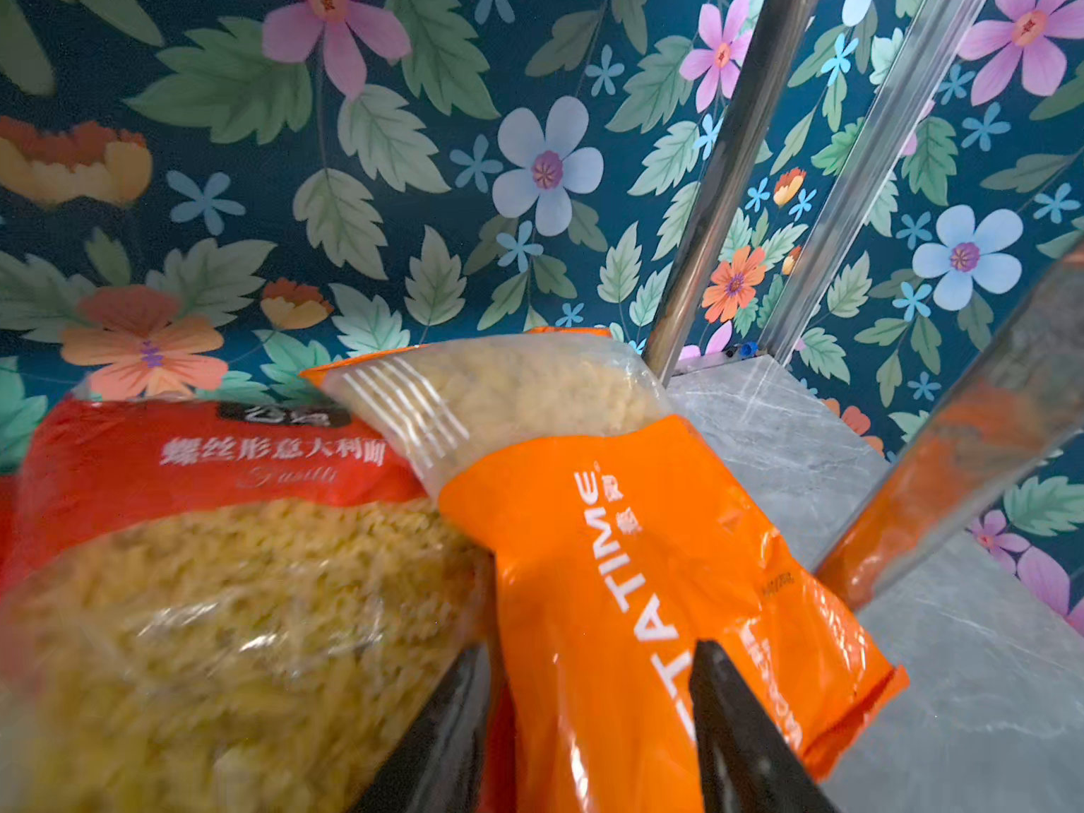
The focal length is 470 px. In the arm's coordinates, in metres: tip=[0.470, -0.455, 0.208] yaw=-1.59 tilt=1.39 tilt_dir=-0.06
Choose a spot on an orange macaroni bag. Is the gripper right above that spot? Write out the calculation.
Orange macaroni bag: pixel (643, 559)
Spot straight below the gripper: (542, 783)
Error right in the image: about 0.036 m
Error up in the image: about 0.072 m
Image right, in the arm's axes = (cos(yaw), sin(yaw)) = (cos(-1.59), sin(-1.59)) = (-0.019, -1.000)
Image up, in the arm's axes = (-sin(yaw), cos(yaw)) = (1.000, -0.019)
Move = error right * image right + error up * image up = 0.036 * (-0.019, -1.000) + 0.072 * (1.000, -0.019) = (0.071, -0.037) m
New position = tip + move = (0.470, -0.455) + (0.071, -0.037) = (0.541, -0.492) m
Distance to move = sqrt(0.071^2 + (-0.037)^2) = 0.080 m
Lined up (within 0.02 m)? 0.080 >= 0.02, so no
